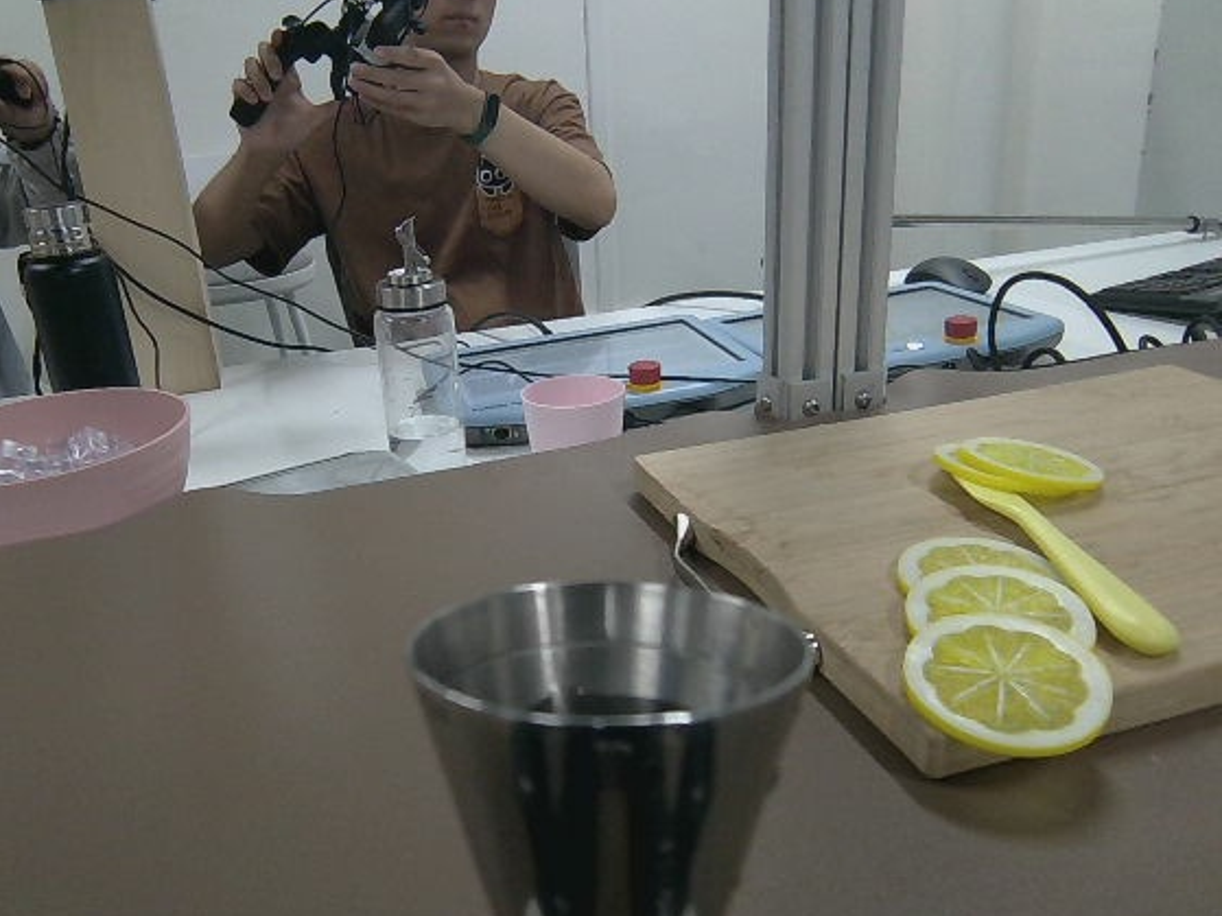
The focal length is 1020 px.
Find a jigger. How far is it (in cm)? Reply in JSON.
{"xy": [611, 785], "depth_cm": 13.4}
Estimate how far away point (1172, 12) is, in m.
2.048
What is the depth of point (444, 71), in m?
1.191
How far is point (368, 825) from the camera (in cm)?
30.1
